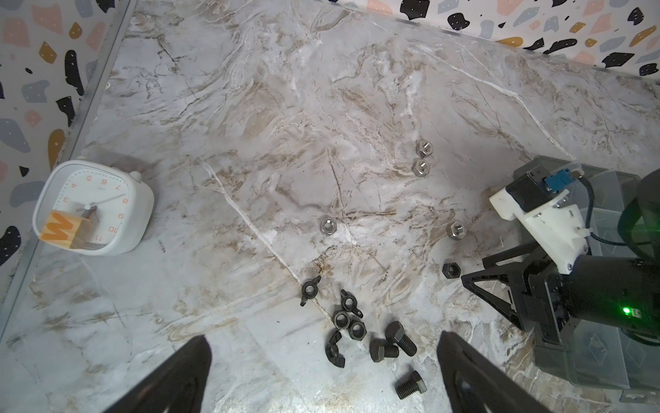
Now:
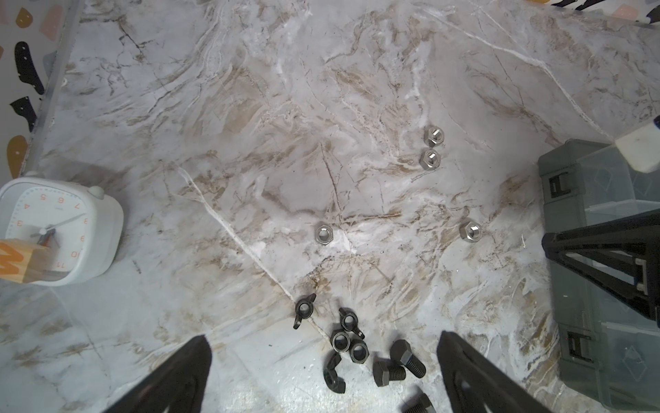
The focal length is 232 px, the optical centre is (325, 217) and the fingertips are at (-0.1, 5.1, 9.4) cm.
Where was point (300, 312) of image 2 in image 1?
[306, 293]
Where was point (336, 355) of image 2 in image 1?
[337, 332]
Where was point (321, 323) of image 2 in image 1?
[324, 304]
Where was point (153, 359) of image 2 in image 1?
[171, 329]
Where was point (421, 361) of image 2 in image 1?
[412, 342]
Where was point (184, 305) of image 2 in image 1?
[202, 282]
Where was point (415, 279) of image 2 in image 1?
[407, 270]
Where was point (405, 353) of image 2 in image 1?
[398, 332]
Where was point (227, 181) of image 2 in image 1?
[245, 176]
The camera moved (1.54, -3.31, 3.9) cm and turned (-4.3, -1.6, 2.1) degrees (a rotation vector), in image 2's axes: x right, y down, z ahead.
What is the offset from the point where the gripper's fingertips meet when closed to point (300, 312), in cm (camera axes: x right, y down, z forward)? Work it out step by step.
Same point in image 1: (306, 293)
Lens distortion: small
Corrected for the turn = (306, 293) rotated by (4.3, 1.6, -2.1) degrees = (315, 275)
Shift in y = 275 − 312 = -37 px
Pixels from centre = 275 − 217 = 58 px
Depth = (focal length × move down − pixels from centre × move ahead) ÷ shift = (232 × (-3.31) − 58 × 3.9) ÷ (-37) = (-767.92 − 226.2) ÷ (-37) = -994.12 ÷ (-37) = 26.9 cm
Right of the camera ≈ -2.9 cm
Down from the camera ≈ 10.2 cm
Offset = (right, down, depth) − fingertips = (-2.9, 10.2, 26.9) − (-0.1, 5.1, 9.4) = (-2.8, 5.1, 17.5) cm
Is that point where the fingertips would close? no
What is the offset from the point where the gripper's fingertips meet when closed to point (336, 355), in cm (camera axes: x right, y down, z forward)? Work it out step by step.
Same point in image 1: (337, 332)
Lens distortion: small
Corrected for the turn = (337, 332) rotated by (4.3, 1.6, -2.1) degrees = (347, 311)
Shift in y = 311 − 355 = -44 px
Pixels from centre = 311 − 217 = 94 px
Depth = (focal length × move down − pixels from centre × move ahead) ÷ shift = (232 × (-3.31) − 94 × 3.9) ÷ (-44) = (-767.92 − 366.6) ÷ (-44) = -1134.52 ÷ (-44) = 25.8 cm
Right of the camera ≈ 1.2 cm
Down from the camera ≈ 14.2 cm
Offset = (right, down, depth) − fingertips = (1.2, 14.2, 25.8) − (-0.1, 5.1, 9.4) = (1.3, 9.1, 16.4) cm
Is that point where the fingertips would close? no
